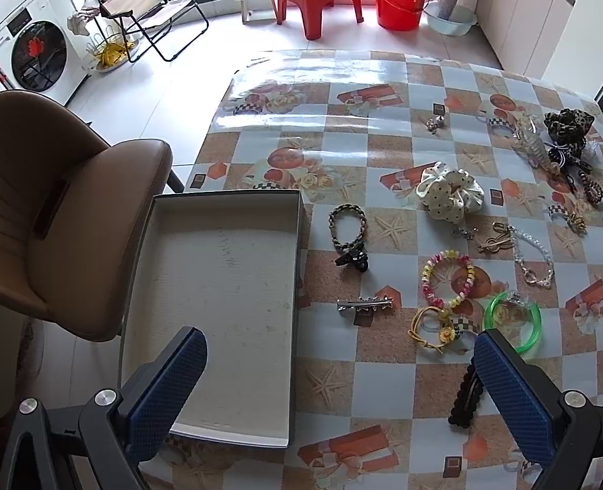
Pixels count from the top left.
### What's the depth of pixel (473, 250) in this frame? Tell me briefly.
Estimated at 359 millimetres.

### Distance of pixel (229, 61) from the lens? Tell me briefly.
Estimated at 1510 millimetres.

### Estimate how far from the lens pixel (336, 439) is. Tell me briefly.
Roughly 296 millimetres.

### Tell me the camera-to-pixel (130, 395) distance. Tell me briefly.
Roughly 77 millimetres from the viewpoint.

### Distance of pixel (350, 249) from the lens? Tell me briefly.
Pixel (350, 249) sits about 372 millimetres away.

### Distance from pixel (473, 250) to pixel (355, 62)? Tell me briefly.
Estimated: 399 millimetres.

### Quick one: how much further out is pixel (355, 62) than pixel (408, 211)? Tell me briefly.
Depth difference is 125 millimetres.

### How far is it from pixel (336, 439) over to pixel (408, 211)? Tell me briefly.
I'd say 289 millimetres.

